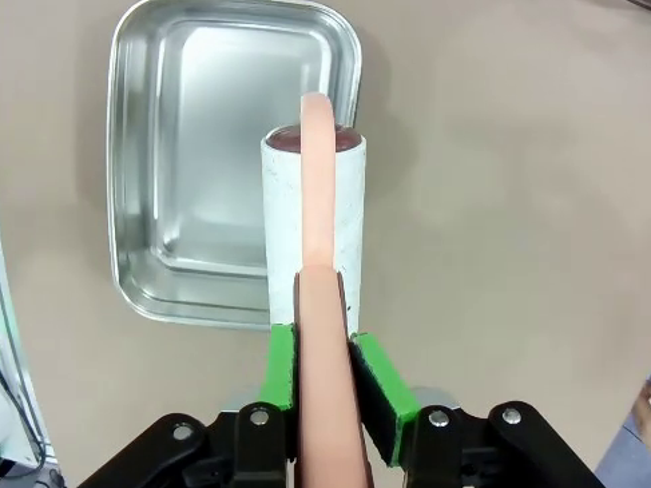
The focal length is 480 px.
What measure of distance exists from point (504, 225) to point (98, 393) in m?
0.356

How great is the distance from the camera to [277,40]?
0.271 metres

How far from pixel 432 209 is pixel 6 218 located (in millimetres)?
310

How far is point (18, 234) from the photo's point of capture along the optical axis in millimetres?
309

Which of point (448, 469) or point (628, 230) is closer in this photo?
point (448, 469)

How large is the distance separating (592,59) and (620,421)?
382 millimetres

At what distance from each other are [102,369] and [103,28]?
0.262m

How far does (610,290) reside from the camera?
1.181 ft

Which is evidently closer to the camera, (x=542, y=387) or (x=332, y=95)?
(x=332, y=95)

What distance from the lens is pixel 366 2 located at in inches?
10.46

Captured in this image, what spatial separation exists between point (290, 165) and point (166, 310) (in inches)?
5.90

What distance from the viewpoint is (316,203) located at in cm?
17.0

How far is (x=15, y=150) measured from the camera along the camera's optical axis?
28.5cm

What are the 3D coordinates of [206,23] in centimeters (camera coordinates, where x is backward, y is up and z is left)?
(-25.9, 13.0, 7.1)

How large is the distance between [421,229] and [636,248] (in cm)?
19.5

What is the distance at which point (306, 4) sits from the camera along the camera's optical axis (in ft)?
0.695

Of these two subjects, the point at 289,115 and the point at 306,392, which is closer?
the point at 306,392

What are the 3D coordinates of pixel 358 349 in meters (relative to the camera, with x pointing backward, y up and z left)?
(-0.139, -0.031, -0.010)

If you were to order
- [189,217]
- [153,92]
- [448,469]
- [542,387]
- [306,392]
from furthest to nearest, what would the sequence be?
[542,387], [189,217], [153,92], [306,392], [448,469]

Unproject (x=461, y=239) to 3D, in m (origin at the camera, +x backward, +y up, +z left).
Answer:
(-0.332, 0.003, -0.096)

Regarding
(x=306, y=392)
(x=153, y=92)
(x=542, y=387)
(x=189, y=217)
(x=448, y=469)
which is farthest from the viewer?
(x=542, y=387)

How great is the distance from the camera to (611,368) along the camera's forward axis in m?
0.396

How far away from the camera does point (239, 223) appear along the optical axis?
1.042ft
